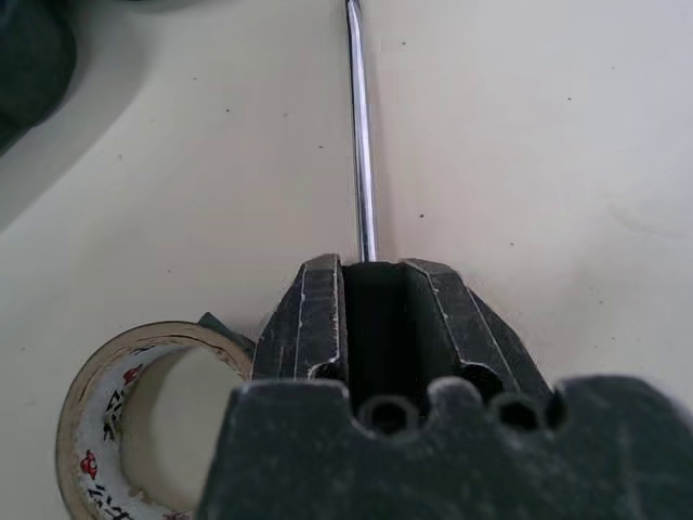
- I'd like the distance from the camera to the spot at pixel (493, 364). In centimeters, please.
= 6.3
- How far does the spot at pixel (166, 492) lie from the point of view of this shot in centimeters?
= 9.7
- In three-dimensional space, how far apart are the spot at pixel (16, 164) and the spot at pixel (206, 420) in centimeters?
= 10.0
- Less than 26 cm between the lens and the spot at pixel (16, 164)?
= yes
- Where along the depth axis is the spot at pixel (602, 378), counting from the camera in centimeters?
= 6.3
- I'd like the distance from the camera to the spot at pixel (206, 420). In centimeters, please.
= 10.5
